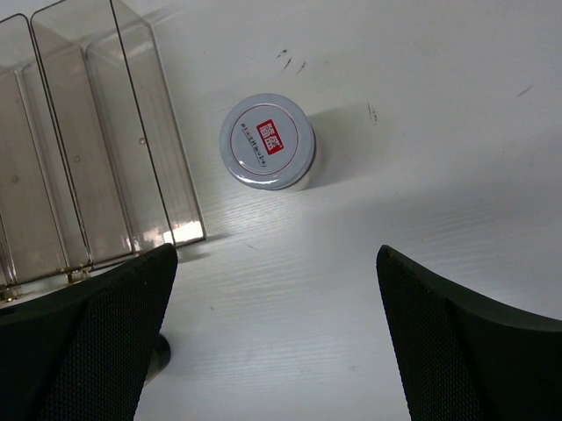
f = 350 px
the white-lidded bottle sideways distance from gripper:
left: 0.8 cm
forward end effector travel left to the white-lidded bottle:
9.3 cm
